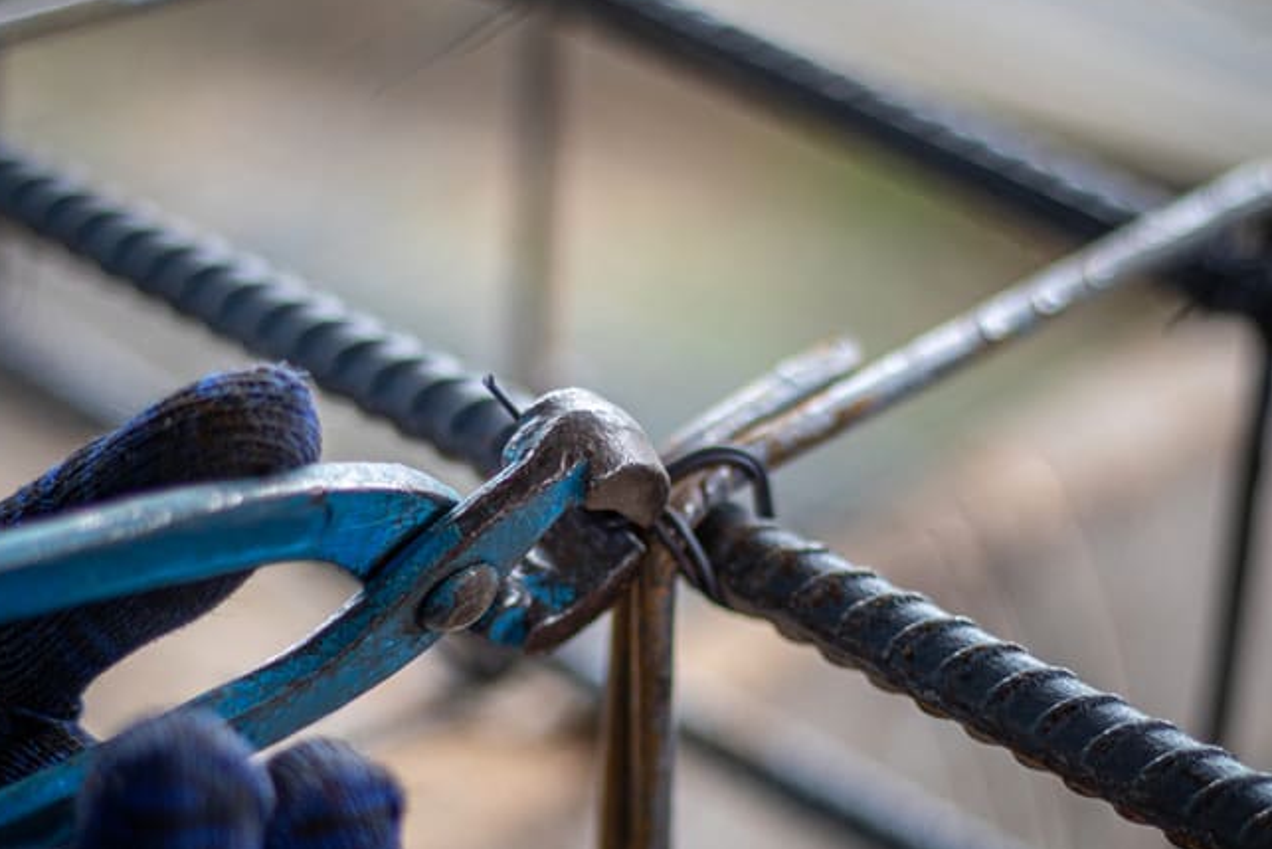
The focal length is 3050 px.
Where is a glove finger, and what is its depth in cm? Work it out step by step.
Position in the image: (135, 466)
Opposite edges: (8, 699), (277, 367)
Size in the image = sqrt((277 - 8)^2 + (699 - 367)^2) = 427 px
True size ≈ 7.0 cm
Depth = focal length * true size / size in the image = 3050 * 7.0 / 427 = 50.0 cm
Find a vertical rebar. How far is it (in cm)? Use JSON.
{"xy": [1233, 614], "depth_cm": 73.7}
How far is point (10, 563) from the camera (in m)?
0.463
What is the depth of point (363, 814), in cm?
48.3
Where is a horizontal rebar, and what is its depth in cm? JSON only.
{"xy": [1037, 303], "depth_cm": 64.8}
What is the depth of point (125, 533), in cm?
47.3
